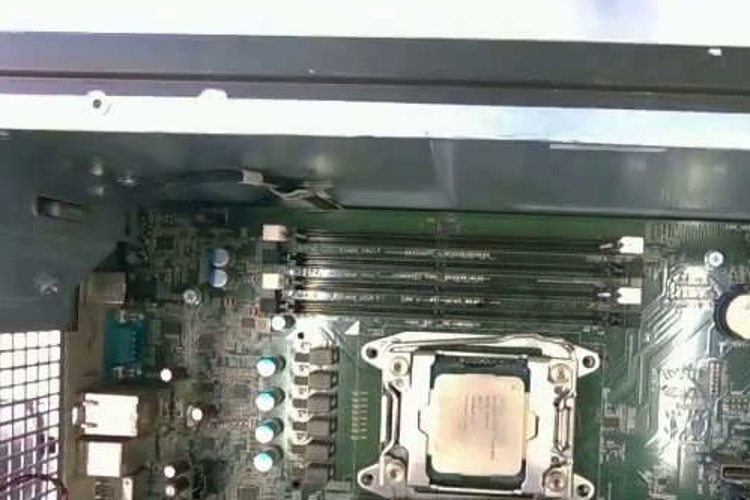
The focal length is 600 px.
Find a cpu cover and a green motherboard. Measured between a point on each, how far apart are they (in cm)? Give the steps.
Cpu cover: at (559, 463), depth: about 25.5 cm
Green motherboard: at (698, 385), depth: about 25.7 cm
Gap in the image plane: about 6.9 cm
Depth gap = 25.7 - 25.5 = 0.2 cm
Straight-line distance = sqrt(gap in the image plane^2 + depth gap^2) = sqrt(6.9^2 + 0.2^2) = 6.9 cm
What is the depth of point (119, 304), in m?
0.26
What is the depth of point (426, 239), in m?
0.26
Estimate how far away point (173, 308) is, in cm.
26.6
